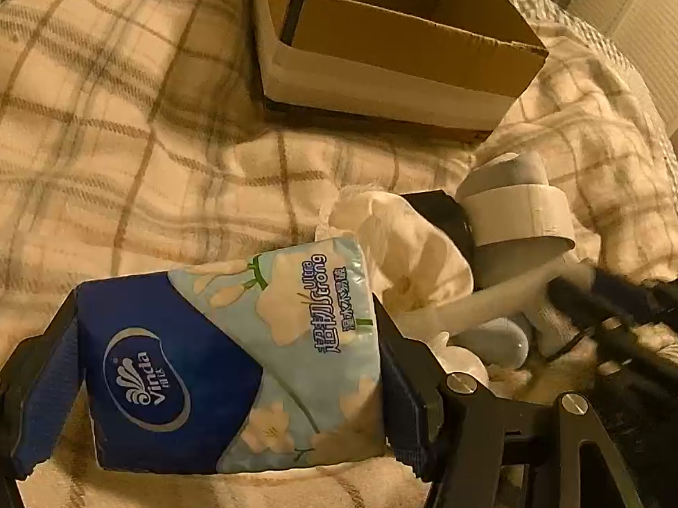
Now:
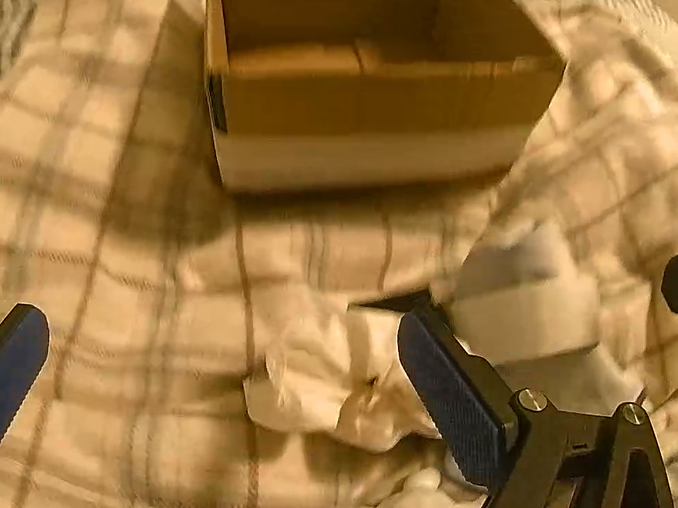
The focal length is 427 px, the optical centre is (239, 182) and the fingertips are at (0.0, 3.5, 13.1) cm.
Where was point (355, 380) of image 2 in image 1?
[393, 274]
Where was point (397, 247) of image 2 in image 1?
[402, 173]
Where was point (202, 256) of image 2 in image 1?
[246, 150]
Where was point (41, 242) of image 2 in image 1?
[99, 115]
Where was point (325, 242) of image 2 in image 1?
[349, 156]
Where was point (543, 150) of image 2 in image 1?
[515, 127]
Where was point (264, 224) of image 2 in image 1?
[299, 133]
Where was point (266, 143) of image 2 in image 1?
[319, 60]
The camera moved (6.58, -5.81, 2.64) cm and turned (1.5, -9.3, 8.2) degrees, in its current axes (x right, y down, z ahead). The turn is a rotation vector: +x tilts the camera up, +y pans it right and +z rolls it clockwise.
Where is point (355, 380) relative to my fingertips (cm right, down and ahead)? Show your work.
Match in image 1: (393, 274)
Lens distortion: too large to triangulate
Depth ≈ 15.8 cm
Right of the camera ≈ 4.8 cm
Down from the camera ≈ 8.2 cm
From the fingertips = (right, down, depth) - fingertips = (4.8, 8.2, 15.8) - (0.0, 3.5, 13.1) = (4.8, 4.7, 2.7) cm
Between the fingers? no
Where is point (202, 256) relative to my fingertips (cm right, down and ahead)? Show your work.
Match in image 1: (246, 150)
Lens distortion: small
Corrected for the turn = (246, 150) rotated by (-1.5, 9.3, -8.2) degrees = (312, 155)
Parallax in x = 312 - 202 = 110 px
Pixels from centre = 312 - 239 = 73 px
Depth = (focal length × move right - pixels from centre × move ahead) / parallax = (427 × 6.58 - 73 × 2.64) / 110 = (2809.66 - 192.72) / 110 = 2616.94 / 110 = 23.8 cm
Right of the camera = (x - centre x) × depth / focal length = (202 - 239) × 23.8 / 427 = -2.1 cm
Down from the camera = (y - centre y) × depth / focal length = (256 - 182) × 23.8 / 427 = 4.1 cm
From the fingertips = (right, down, depth) - fingertips = (-2.1, 4.1, 23.8) - (0.0, 3.5, 13.1) = (-2.1, 0.6, 10.7) cm
Between the fingers? no
